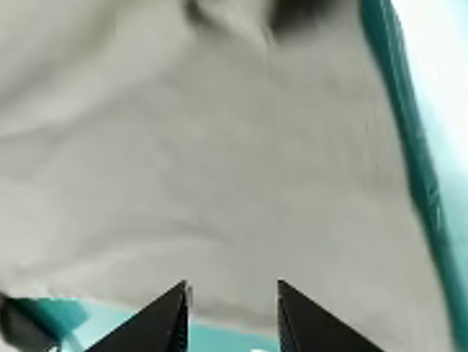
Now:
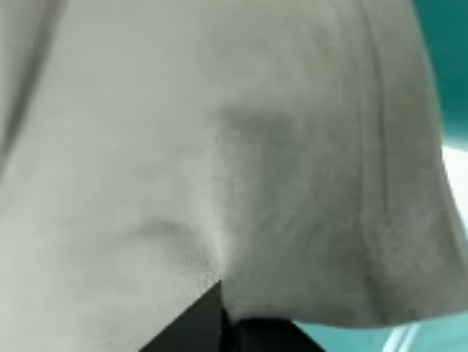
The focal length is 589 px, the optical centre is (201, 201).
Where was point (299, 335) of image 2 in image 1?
on the gripper
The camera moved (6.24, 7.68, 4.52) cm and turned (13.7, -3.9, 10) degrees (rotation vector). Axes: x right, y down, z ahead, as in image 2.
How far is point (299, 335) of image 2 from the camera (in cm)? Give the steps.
Match in image 1: it moves with the camera, so can't triangulate
Depth ≈ 15.2 cm
